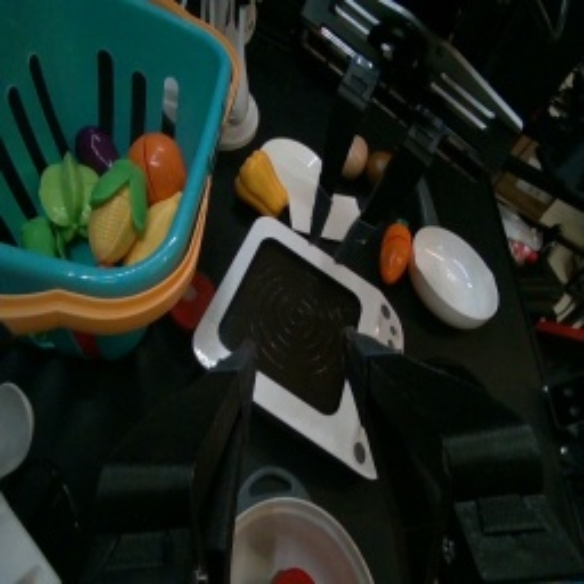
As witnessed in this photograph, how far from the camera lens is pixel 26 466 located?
0.777 ft

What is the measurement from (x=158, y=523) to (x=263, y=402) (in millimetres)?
206

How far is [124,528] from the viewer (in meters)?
0.069

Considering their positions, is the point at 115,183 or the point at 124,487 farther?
the point at 115,183

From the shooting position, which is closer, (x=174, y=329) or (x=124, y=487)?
(x=124, y=487)

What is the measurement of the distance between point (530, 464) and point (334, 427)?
21.3 centimetres

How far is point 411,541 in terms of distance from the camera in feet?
0.324

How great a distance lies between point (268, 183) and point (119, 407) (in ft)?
0.722

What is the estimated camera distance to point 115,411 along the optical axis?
0.270 metres

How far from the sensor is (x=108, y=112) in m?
0.351

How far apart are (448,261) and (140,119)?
37.7cm

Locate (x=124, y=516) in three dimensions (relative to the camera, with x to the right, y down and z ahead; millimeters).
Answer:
(-33, 32, 69)

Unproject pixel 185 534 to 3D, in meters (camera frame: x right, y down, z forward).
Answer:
(-0.021, 0.035, 0.069)

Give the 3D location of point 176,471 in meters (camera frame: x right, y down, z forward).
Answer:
(-0.023, 0.026, 0.071)

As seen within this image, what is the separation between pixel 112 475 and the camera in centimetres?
7.0

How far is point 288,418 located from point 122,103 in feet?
0.914

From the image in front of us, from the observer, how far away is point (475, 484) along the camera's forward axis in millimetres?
71

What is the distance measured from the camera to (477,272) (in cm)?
44.7

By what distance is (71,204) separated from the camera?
0.285 metres
